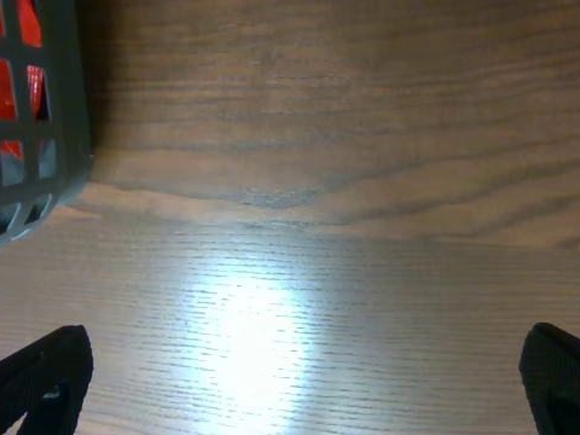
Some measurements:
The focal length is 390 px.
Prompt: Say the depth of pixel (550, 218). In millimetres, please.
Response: 212 millimetres

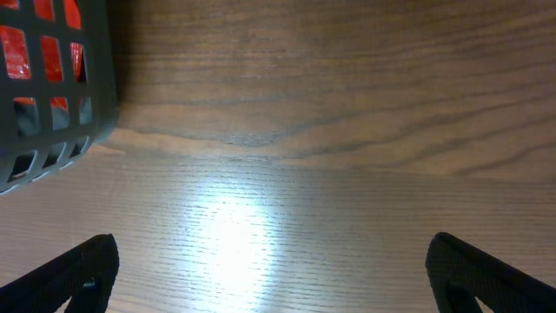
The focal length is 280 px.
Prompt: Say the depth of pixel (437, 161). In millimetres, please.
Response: 221 millimetres

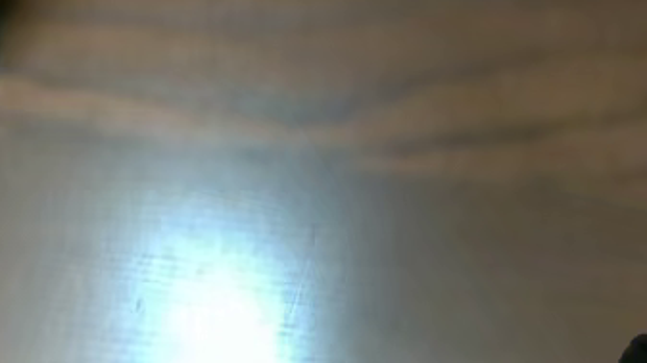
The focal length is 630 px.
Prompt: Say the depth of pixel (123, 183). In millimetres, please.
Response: 249 millimetres

